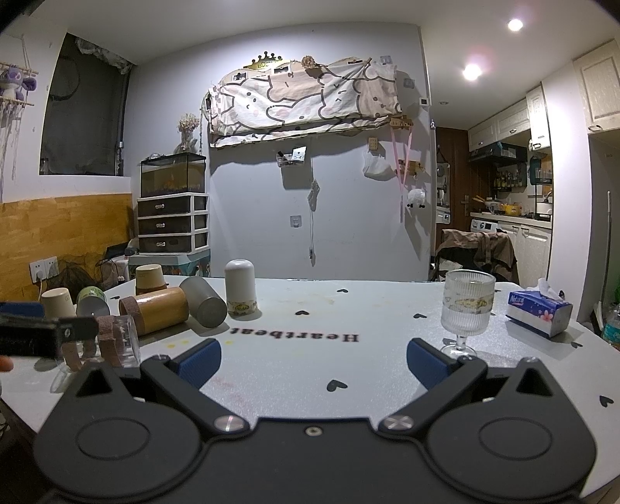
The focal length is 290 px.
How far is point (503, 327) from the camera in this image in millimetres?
440

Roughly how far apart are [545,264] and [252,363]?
6.951 ft

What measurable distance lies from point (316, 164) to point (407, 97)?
564 mm

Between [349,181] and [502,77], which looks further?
[502,77]

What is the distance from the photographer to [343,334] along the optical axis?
46.4 centimetres

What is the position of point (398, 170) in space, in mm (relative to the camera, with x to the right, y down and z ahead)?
(379, -454, 1244)

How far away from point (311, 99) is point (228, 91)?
1.471ft

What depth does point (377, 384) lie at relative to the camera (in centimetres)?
32.3

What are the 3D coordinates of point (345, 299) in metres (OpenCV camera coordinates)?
(0.064, 0.068, 0.631)

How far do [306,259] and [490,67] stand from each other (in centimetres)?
181.8

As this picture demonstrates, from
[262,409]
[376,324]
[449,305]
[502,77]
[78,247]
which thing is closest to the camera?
[262,409]

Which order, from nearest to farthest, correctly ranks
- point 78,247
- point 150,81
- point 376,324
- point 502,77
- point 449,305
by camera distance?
point 449,305 < point 376,324 < point 78,247 < point 150,81 < point 502,77

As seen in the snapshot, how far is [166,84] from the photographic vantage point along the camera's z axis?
4.176 feet

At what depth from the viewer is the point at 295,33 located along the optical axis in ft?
3.758

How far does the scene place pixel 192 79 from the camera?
1255 millimetres

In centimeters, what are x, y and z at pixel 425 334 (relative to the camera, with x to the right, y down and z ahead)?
(18.2, 10.9, 44.7)

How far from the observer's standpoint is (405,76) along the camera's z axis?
1.138 meters

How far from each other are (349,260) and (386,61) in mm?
1035

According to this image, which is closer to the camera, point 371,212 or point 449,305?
point 449,305

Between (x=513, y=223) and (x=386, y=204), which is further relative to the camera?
(x=513, y=223)

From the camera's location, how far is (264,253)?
1425 millimetres

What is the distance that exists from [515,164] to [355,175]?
8.144 ft

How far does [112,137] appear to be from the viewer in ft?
4.231
